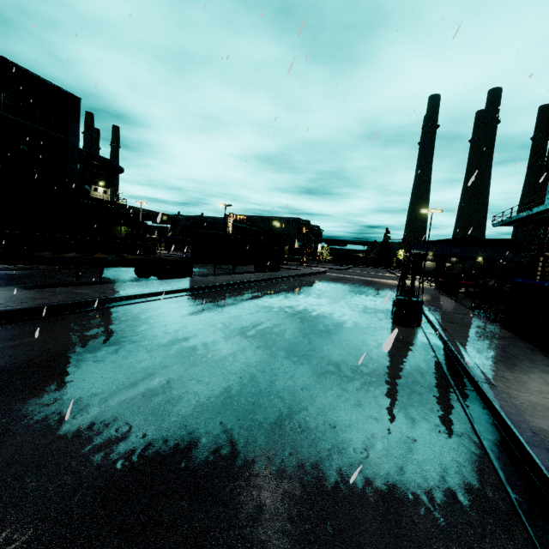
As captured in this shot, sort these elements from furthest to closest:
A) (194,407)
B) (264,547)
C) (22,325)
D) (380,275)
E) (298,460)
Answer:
1. (380,275)
2. (22,325)
3. (194,407)
4. (298,460)
5. (264,547)

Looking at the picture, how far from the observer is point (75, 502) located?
2.63 metres

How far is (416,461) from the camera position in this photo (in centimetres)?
364

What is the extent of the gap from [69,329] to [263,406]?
590cm

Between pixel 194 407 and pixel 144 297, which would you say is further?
pixel 144 297

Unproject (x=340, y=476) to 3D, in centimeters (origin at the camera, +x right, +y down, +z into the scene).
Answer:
(78, 239, 325)

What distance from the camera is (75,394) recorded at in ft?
14.4

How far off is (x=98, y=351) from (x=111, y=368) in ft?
3.42

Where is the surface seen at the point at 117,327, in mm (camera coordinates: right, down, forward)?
(-4478, 1501, 7809)

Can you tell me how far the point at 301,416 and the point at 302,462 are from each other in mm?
983

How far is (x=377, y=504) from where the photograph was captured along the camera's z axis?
9.60 feet

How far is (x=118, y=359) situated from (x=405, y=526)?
5522 millimetres

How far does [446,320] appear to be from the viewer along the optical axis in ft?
40.7

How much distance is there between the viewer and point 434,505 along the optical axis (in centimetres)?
298

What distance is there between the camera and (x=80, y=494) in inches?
107

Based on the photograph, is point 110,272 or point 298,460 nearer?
point 298,460

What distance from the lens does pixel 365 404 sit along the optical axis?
495cm

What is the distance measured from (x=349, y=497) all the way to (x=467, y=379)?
495 cm

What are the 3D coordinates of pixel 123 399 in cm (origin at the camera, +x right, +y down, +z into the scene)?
(-241, 199, 437)

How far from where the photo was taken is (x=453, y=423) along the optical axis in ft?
15.2

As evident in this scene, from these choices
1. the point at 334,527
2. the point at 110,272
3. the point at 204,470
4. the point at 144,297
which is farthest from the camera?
the point at 110,272

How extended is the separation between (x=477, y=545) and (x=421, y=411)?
2412 mm

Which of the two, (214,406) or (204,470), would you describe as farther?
(214,406)
